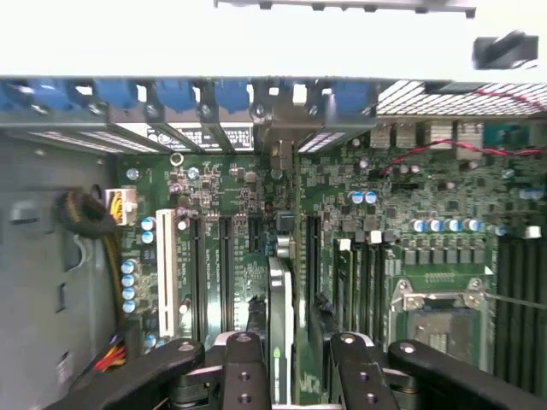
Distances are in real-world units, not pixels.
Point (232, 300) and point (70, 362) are 10.3 centimeters apart.
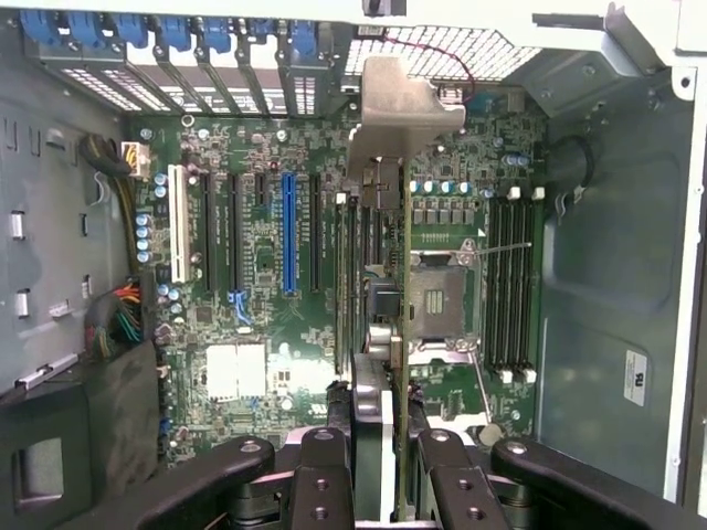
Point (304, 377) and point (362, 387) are 22.5 centimeters apart.
